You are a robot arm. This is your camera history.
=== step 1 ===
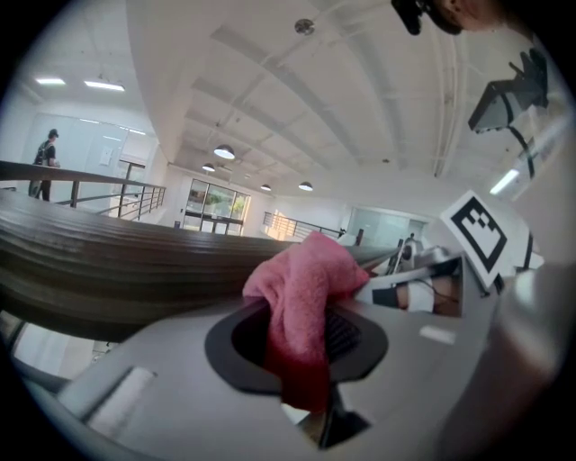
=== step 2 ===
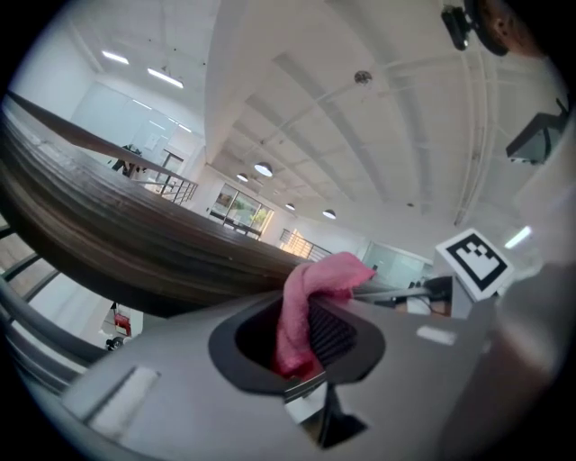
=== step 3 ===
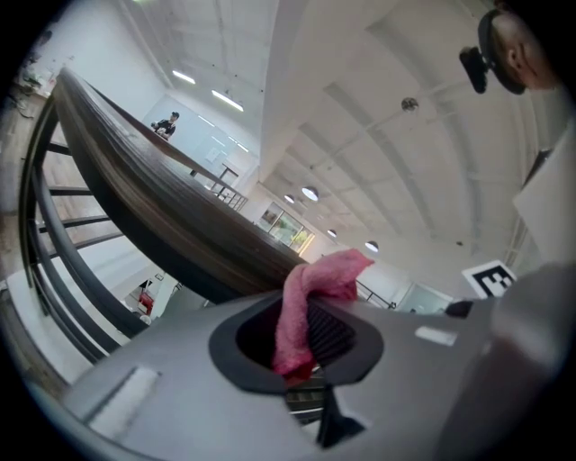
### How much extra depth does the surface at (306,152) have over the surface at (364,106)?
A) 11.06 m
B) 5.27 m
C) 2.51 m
C)

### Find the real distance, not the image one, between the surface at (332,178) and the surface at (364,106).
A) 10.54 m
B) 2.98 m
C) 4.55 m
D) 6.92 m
B)

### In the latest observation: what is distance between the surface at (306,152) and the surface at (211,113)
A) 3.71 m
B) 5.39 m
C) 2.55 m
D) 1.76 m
A)

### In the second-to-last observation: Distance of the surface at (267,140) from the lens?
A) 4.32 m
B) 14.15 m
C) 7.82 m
A)

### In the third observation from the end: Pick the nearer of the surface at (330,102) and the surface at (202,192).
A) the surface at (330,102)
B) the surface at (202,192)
A)

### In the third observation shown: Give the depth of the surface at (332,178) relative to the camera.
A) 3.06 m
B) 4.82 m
B)

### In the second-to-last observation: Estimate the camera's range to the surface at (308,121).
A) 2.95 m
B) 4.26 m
A)

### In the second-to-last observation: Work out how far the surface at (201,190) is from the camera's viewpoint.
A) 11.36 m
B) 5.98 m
B)

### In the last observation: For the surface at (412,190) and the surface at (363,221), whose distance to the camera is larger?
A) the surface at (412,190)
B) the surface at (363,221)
B)

